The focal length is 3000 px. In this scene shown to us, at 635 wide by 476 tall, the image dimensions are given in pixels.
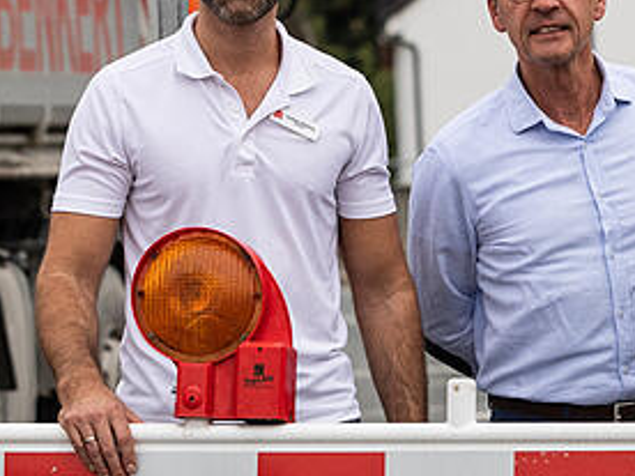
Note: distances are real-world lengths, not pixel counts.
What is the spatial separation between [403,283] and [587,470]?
1010mm

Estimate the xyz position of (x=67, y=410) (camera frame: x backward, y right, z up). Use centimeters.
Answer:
(-410, -34, -24)

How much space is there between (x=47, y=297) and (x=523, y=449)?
96 centimetres

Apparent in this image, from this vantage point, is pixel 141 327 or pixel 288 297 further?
pixel 288 297

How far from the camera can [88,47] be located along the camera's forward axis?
13369mm

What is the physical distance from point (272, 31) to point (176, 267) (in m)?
0.93

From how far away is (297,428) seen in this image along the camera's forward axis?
4.02 metres

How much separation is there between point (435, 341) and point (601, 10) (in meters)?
0.68

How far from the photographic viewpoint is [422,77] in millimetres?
72728

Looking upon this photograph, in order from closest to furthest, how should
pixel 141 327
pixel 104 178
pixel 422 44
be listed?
1. pixel 141 327
2. pixel 104 178
3. pixel 422 44

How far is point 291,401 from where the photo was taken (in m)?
4.02

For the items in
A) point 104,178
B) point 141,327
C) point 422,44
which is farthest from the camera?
point 422,44

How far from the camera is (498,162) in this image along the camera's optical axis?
4990mm

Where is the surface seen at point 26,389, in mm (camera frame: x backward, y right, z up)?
(-12491, -1212, -633)

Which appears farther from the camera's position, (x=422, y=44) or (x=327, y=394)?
(x=422, y=44)

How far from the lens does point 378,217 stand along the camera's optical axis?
4878 mm

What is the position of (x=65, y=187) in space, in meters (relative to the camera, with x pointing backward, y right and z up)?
(-4.71, -0.40, 0.08)

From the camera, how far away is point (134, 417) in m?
4.15

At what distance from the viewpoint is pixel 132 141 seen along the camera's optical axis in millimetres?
4689

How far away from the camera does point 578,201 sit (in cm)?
493

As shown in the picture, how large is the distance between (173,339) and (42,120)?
9.20 metres

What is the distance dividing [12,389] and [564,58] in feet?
25.2
